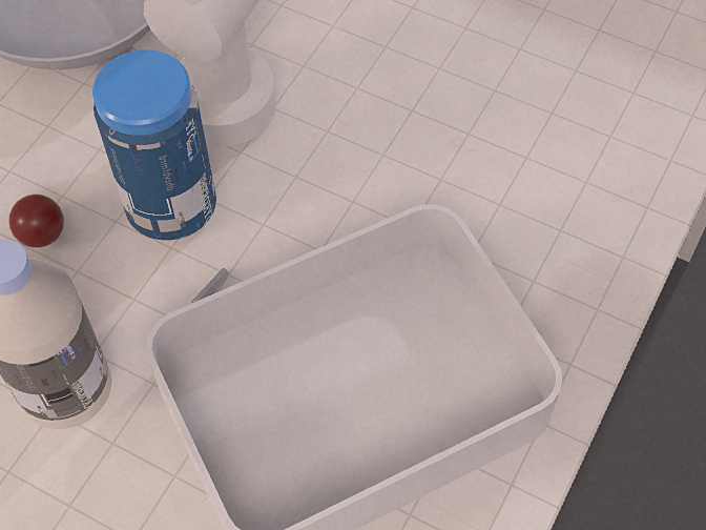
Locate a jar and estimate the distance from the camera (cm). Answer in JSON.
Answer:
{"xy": [154, 143], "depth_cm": 77.1}

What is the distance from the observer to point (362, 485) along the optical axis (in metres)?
0.772

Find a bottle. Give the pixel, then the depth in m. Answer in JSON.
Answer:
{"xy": [38, 337], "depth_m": 0.698}

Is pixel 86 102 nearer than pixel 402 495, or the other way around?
pixel 402 495

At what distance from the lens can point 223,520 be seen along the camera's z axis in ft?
2.325

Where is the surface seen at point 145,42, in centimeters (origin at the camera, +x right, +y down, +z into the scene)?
(-17.5, -18.8, 98.1)

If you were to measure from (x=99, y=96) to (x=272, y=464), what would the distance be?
0.888ft

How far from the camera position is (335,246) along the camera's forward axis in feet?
2.659

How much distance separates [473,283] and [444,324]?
37 mm

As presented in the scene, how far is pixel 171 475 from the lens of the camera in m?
0.780

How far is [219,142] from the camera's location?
913mm

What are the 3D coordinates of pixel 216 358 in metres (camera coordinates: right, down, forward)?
(-0.096, 0.066, 0.822)

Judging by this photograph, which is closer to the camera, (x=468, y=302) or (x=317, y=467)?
(x=317, y=467)

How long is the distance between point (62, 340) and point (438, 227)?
284mm

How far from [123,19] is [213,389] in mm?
360

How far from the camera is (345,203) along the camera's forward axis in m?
0.894

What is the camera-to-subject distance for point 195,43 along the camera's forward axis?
82.6cm

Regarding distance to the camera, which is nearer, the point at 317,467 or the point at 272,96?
the point at 317,467

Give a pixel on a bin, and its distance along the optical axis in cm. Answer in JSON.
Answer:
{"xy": [354, 376], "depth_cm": 81.4}

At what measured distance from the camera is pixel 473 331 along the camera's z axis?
2.727 ft
